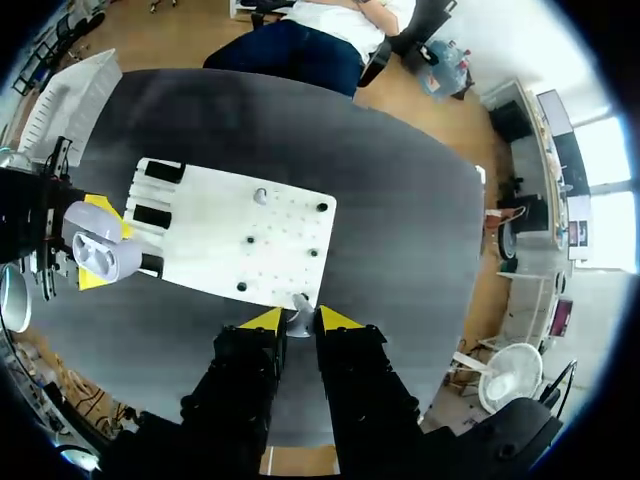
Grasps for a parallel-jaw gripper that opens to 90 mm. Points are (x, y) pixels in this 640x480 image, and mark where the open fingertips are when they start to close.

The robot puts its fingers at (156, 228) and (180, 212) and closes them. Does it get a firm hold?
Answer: No

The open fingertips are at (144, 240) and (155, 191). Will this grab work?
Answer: No

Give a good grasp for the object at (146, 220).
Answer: [[152, 233], [158, 201]]

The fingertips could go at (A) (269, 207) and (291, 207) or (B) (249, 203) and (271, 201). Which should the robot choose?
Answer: B

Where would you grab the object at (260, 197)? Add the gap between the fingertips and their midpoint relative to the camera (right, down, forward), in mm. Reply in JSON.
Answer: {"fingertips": [[246, 200], [273, 201]], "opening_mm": 33, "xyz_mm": [-59, -40, 255]}

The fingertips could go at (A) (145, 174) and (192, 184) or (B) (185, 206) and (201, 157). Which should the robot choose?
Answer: A

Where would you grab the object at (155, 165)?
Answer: [[164, 190], [173, 159]]

